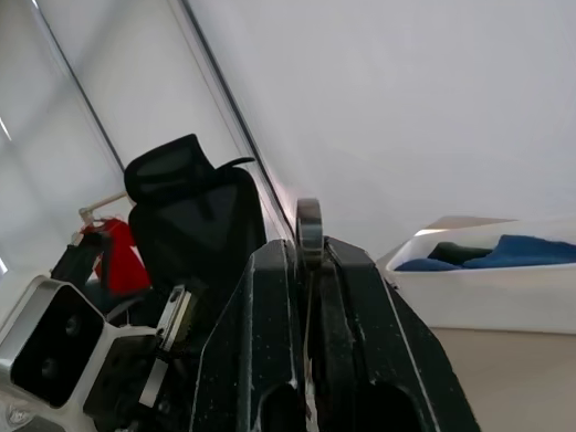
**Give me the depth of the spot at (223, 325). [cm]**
roughly 6.9 centimeters

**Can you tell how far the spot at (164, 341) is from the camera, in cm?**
roughly 19.5 centimeters

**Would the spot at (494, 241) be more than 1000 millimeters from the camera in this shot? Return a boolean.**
false

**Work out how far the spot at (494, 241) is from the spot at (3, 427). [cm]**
roughly 49.1 centimeters

